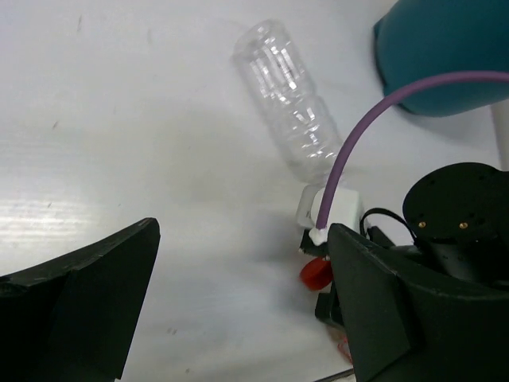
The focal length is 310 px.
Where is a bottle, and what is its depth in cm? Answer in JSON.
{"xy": [267, 60], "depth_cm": 37.4}
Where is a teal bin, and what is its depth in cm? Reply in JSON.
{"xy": [430, 37], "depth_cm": 39.7}
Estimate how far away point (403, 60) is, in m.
0.439
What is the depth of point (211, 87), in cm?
34.9
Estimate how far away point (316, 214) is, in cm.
23.7
